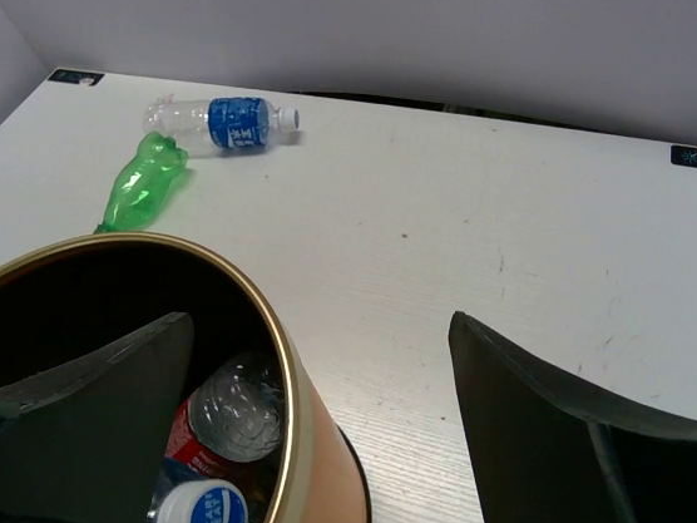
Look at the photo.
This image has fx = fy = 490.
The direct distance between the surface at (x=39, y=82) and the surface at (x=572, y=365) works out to 979 mm.
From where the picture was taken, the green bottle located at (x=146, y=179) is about 606 mm away.
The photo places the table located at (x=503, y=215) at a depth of 568 mm.
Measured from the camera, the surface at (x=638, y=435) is 62 mm away.
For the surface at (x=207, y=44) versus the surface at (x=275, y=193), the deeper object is the surface at (x=207, y=44).
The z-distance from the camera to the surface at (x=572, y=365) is 460 mm.
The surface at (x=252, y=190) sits 640 mm from the camera.
